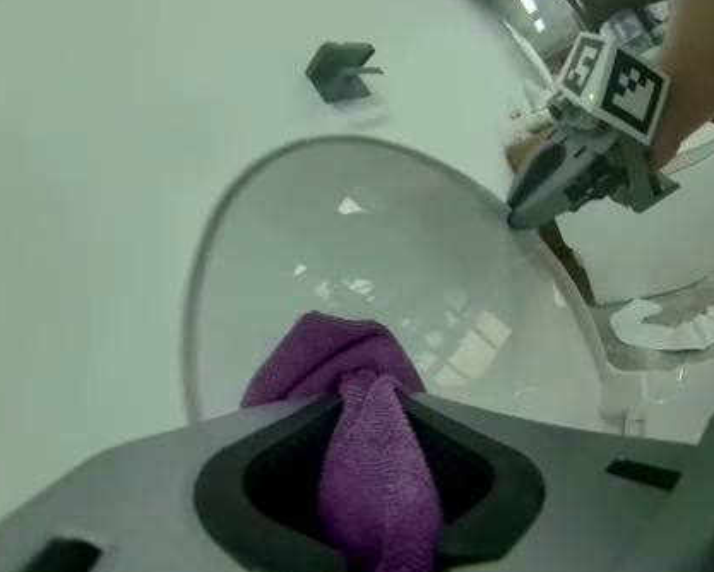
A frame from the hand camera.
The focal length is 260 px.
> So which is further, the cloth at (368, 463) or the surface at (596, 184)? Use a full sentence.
Comparing how far the cloth at (368, 463) and the surface at (596, 184) are from the camera, the farther is the surface at (596, 184).
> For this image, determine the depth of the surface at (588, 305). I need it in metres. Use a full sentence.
The surface at (588, 305) lies at roughly 0.819 meters from the camera.
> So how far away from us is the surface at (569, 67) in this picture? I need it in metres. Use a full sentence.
Looking through the camera, the surface at (569, 67) is about 0.149 meters away.
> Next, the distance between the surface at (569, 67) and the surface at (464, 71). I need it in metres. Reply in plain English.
Straight-line distance, the surface at (569, 67) to the surface at (464, 71): 1.266 meters.
